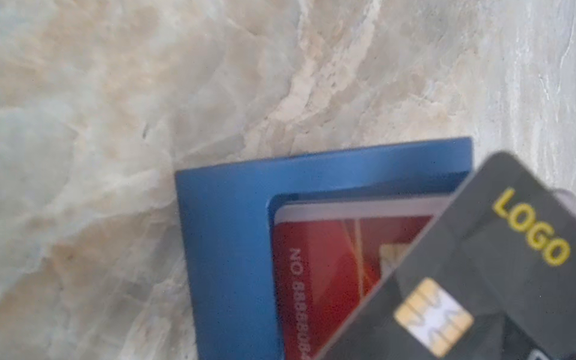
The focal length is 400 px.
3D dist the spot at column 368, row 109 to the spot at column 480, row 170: 6.9 centimeters
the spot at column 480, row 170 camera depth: 7.1 centimeters
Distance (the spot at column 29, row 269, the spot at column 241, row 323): 4.0 centimeters
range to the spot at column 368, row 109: 13.6 centimeters
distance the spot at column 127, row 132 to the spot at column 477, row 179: 6.4 centimeters
